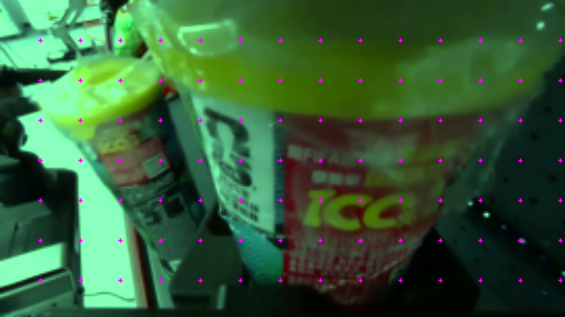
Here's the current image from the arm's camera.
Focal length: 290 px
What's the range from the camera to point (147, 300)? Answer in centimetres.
28.7 centimeters

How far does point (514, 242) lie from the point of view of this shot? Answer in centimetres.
27.4 centimeters

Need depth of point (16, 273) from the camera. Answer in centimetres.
42.6 centimeters

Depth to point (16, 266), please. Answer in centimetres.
43.4 centimeters

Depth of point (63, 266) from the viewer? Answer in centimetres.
44.2 centimeters

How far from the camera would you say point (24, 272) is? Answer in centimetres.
42.8 centimeters

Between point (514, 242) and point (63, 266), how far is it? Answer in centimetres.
58.8 centimeters

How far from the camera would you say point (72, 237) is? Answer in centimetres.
48.7 centimeters

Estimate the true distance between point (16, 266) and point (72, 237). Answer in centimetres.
7.6 centimeters

